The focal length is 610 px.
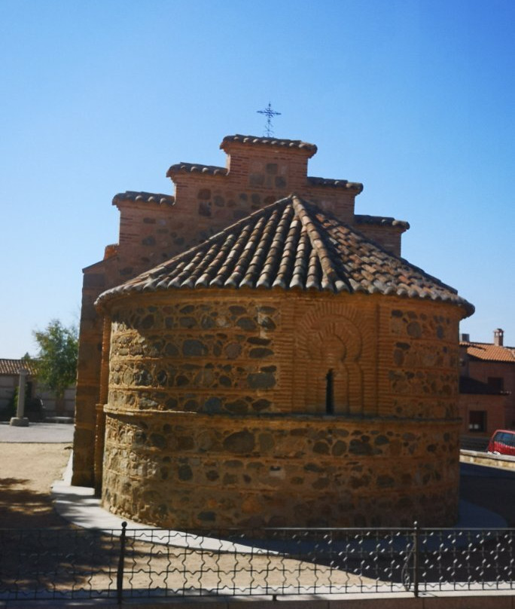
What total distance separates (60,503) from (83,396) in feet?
8.49

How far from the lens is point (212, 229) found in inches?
503

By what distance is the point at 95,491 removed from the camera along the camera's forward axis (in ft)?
38.4

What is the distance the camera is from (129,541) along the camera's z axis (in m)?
8.35

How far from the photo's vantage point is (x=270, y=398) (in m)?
8.79

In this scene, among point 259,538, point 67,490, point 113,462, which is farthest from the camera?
point 67,490

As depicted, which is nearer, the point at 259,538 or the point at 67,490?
the point at 259,538

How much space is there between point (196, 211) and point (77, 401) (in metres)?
4.72

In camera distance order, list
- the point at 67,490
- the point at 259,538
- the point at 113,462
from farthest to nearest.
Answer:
the point at 67,490
the point at 113,462
the point at 259,538

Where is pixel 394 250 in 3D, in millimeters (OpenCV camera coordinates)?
(3092, -1218, 13875)

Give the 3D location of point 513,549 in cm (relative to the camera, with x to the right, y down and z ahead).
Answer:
(374, 357, 895)

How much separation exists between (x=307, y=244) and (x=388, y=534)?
4598 millimetres

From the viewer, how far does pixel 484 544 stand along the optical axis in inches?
354

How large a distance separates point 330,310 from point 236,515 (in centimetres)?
324

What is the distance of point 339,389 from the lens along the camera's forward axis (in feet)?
29.8

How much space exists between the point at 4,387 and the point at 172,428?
120ft

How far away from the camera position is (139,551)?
795 centimetres

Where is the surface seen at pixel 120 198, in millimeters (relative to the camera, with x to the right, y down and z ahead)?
(-2813, -2166, 12555)

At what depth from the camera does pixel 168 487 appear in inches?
358

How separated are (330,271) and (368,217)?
17.2 feet

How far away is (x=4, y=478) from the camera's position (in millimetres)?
14266

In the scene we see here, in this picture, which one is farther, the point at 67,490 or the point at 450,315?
the point at 67,490
